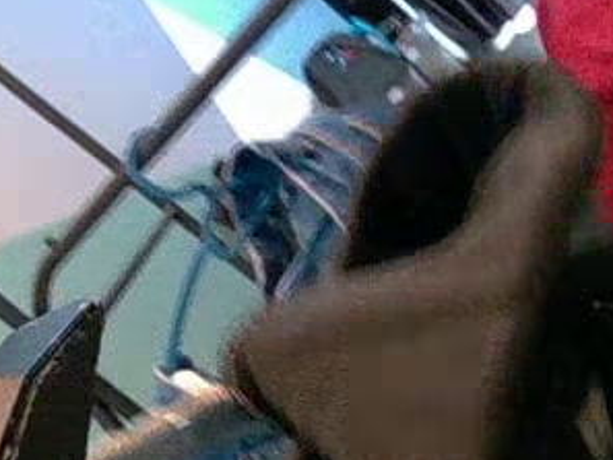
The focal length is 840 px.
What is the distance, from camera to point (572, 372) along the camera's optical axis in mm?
98

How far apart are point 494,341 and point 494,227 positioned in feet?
0.042

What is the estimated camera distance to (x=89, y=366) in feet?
0.353

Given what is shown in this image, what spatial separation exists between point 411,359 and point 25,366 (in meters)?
0.042

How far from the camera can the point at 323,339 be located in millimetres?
100

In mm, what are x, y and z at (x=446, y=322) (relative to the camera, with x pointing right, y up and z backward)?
(15, -10, -92)

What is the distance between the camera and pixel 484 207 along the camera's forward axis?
3.90 inches

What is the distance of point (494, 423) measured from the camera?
8.9 cm

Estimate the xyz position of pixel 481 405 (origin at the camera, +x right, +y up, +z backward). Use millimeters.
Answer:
(19, -19, -90)

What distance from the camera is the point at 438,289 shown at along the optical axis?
9.3 centimetres

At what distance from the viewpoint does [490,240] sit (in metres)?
0.093

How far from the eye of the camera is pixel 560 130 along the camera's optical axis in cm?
11.0

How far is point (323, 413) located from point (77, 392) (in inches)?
1.16

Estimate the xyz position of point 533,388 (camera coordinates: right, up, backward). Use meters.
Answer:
(0.025, -0.017, -0.093)

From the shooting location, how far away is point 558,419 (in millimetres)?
95

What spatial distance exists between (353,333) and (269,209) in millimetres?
554

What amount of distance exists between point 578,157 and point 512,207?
0.051 ft
